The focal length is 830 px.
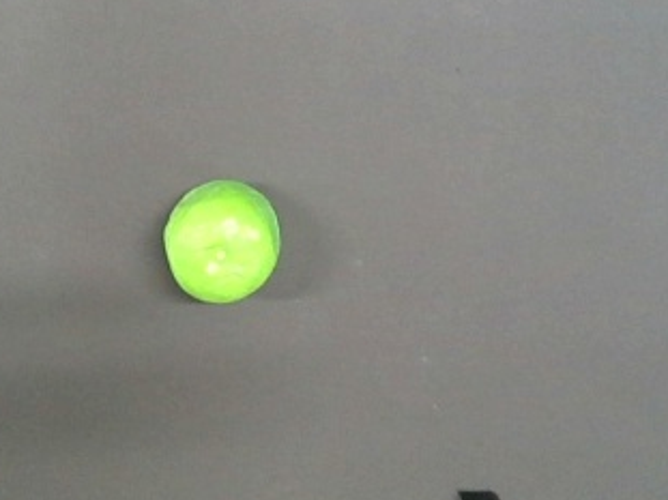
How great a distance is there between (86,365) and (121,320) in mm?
43

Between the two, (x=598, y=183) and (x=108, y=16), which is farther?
(x=598, y=183)

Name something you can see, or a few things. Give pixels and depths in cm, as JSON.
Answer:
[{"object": "apple", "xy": [222, 243], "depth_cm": 50.8}]

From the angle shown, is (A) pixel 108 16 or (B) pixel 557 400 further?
(B) pixel 557 400

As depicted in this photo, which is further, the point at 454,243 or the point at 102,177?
the point at 454,243

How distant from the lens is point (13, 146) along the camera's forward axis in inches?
21.38

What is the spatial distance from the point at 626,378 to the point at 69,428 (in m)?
0.41

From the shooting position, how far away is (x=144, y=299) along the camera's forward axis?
0.58 meters

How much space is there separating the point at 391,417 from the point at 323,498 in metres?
0.08

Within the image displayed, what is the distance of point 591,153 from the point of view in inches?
23.06

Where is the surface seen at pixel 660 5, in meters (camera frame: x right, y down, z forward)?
(0.214, -0.162, 0.566)

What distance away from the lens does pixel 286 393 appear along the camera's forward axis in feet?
1.99

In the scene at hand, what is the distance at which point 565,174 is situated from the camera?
0.59 meters

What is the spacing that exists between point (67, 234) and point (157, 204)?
0.07 metres

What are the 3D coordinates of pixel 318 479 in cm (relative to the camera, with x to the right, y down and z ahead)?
(-1.3, 17.1, 62.6)

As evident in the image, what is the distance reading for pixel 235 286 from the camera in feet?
1.71

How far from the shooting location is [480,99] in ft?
1.87

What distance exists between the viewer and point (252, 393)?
604 mm
